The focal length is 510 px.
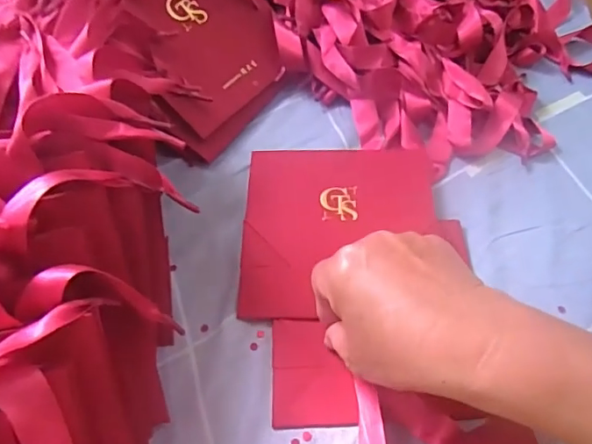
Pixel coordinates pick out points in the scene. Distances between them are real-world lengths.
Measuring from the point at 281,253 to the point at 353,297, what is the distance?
0.378 ft

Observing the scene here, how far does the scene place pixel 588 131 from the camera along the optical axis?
436mm

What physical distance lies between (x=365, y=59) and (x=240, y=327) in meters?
0.249

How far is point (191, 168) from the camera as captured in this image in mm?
425

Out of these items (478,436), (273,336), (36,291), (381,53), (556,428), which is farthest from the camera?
(381,53)

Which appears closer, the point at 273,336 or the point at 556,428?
the point at 556,428

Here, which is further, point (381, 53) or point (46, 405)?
point (381, 53)

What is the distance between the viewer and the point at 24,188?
257 mm

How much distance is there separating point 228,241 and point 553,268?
23.8 centimetres

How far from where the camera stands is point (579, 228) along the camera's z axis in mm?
373

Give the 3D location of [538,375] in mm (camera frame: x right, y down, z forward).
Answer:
(103, 65, 209)

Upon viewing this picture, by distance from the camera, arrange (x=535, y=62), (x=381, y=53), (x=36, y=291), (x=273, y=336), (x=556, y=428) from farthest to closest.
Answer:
(x=535, y=62)
(x=381, y=53)
(x=273, y=336)
(x=36, y=291)
(x=556, y=428)

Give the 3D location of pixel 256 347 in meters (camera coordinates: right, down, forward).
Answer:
(-0.025, 0.080, 0.328)

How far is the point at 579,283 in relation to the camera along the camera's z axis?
34.6cm

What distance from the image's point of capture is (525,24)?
1.656 feet

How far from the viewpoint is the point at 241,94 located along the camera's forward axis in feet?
1.451

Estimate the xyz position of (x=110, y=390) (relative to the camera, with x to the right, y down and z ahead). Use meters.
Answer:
(-0.090, 0.082, 0.254)

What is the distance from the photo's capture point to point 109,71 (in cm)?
31.9

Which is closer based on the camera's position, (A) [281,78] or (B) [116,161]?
(B) [116,161]

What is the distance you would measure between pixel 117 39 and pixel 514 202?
12.46 inches

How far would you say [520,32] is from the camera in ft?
1.667

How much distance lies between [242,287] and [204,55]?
0.688 feet

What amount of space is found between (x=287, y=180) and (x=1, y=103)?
0.616 feet
